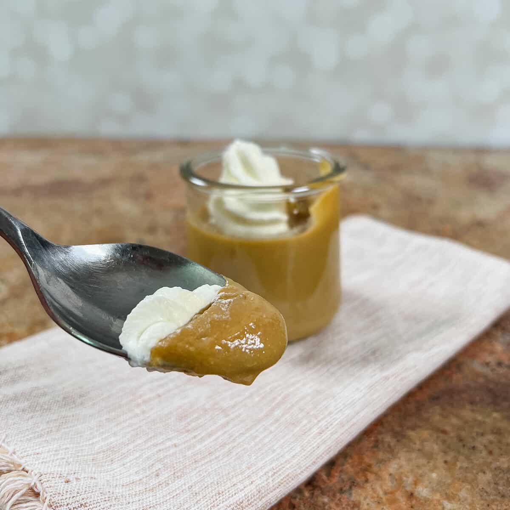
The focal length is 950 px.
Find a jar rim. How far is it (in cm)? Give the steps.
Location: (269, 150)
Edges: (179, 171), (344, 170)
Apparent size = √((344 − 179)² + (171 − 170)²) = 165 px
True size ≈ 6.9 cm
Distance = focal length × true size ÷ apparent size = 950 × 6.9 ÷ 165 = 39.7 cm
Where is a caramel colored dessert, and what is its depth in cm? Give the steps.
Location: (281, 262)
Edges: (188, 236), (338, 278)
Apparent size = √((338 − 188)² + (278 − 236)²) = 156 px
True size ≈ 6.4 cm
Distance = focal length × true size ÷ apparent size = 950 × 6.4 ÷ 156 = 39.0 cm
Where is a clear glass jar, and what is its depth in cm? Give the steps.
Location: (275, 240)
Edges: (200, 155), (336, 309)
Apparent size = √((336 − 200)² + (309 − 155)²) = 205 px
True size ≈ 8.5 cm
Distance = focal length × true size ÷ apparent size = 950 × 8.5 ÷ 205 = 39.4 cm
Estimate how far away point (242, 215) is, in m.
0.387
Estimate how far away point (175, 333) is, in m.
0.317
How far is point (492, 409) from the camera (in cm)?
36.9
